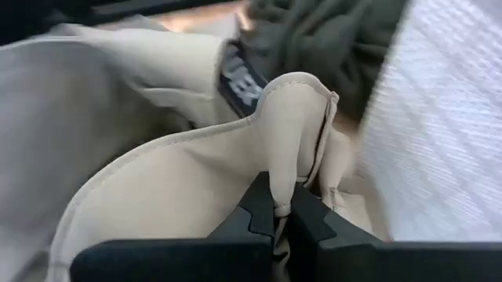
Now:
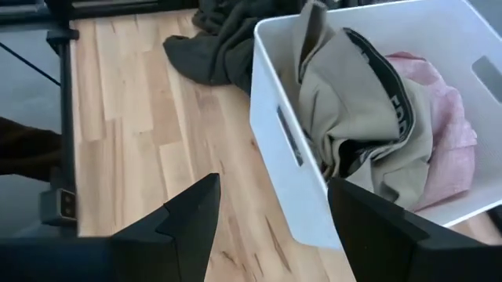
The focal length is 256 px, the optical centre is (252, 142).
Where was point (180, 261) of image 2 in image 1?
on the gripper
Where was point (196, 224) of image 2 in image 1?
on the gripper
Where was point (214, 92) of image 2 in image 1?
hidden
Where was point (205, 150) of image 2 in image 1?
hidden
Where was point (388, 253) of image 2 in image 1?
on the gripper
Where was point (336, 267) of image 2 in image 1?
out of view
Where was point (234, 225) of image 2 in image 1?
out of view
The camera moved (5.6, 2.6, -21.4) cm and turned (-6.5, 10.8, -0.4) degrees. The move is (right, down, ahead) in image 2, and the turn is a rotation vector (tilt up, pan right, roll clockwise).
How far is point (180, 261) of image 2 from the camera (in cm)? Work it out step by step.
Match in image 1: it moves with the camera, so can't triangulate
Depth by eye ~ 6.2 cm
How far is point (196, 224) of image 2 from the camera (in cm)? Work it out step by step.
Match in image 1: it moves with the camera, so can't triangulate
Depth by eye ~ 7.2 cm
